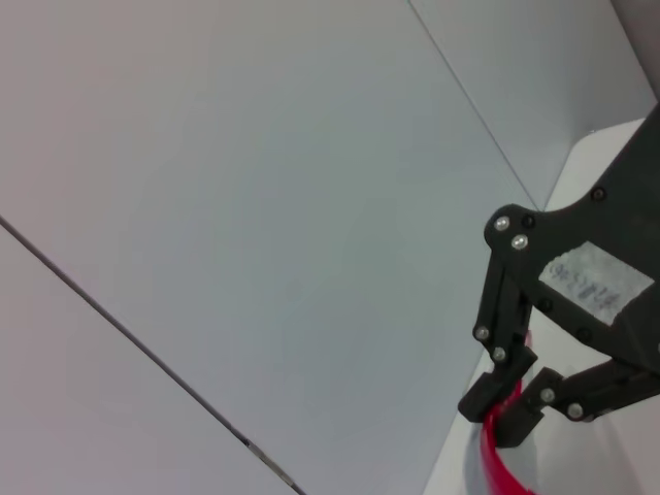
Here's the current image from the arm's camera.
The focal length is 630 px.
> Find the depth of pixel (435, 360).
56.7 cm
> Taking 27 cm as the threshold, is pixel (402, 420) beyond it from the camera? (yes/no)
Yes
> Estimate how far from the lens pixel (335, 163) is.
50.9 cm
